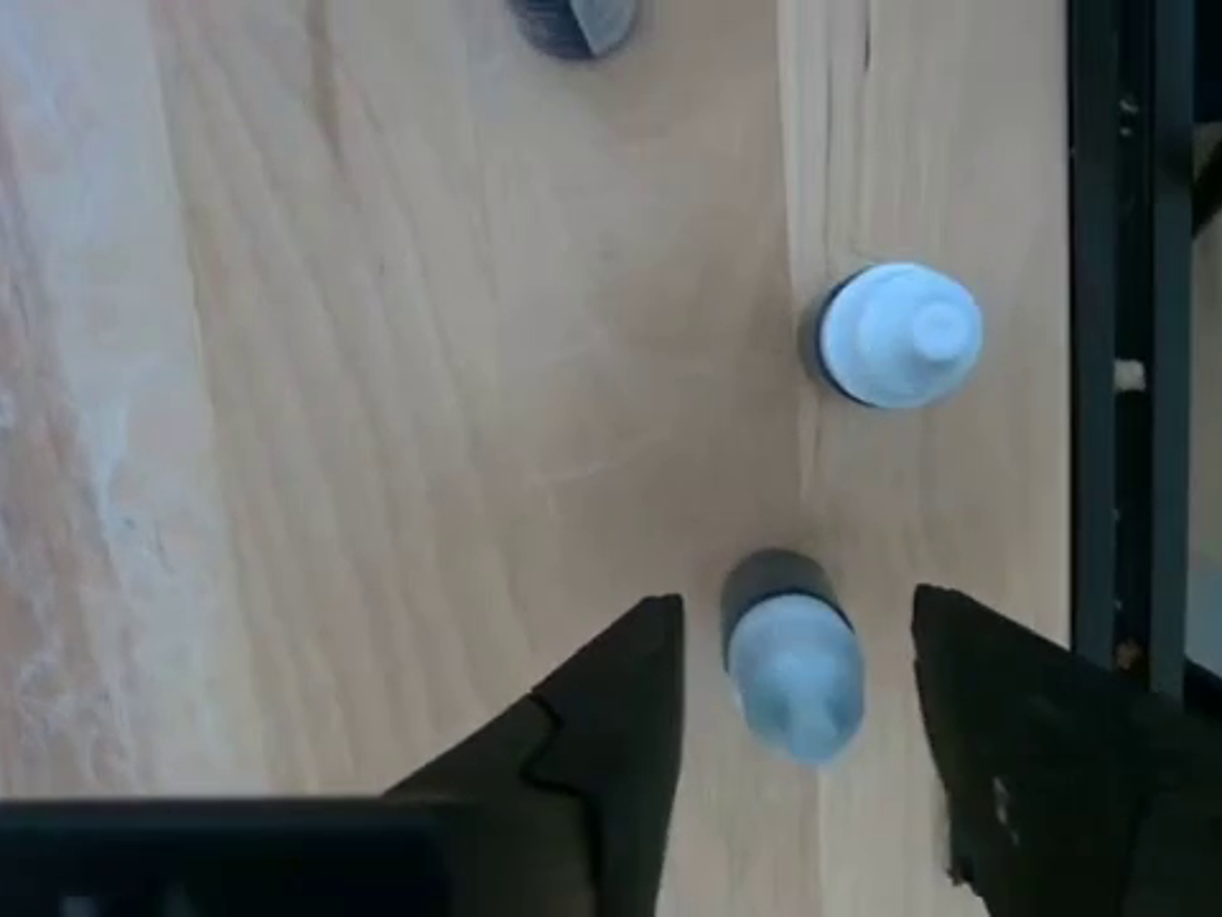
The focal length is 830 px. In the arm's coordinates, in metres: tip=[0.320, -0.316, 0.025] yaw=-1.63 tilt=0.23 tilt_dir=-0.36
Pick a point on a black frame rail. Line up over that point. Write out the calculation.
Black frame rail: pixel (1113, 383)
Spot straight below the gripper: (793, 611)
Offset right in the picture ≈ 0.057 m
Offset up in the picture ≈ 0.028 m
Picture right, in the arm's axes = (cos(yaw), sin(yaw)) = (cos(-1.63), sin(-1.63)) = (-0.059, -0.998)
Picture up, in the arm's axes = (-sin(yaw), cos(yaw)) = (0.998, -0.059)
Move = offset right × picture right + offset up × picture up = 0.057 × (-0.059, -0.998) + 0.028 × (0.998, -0.059) = (0.025, -0.059) m
Goal = tip + move = (0.320, -0.316) + (0.025, -0.059) = (0.345, -0.375) m
Distance to move = √(0.025² + (-0.059)²) = 0.064 m
Lined up to begin with (within 0.02 m)? 0.064 ≥ 0.02, so no
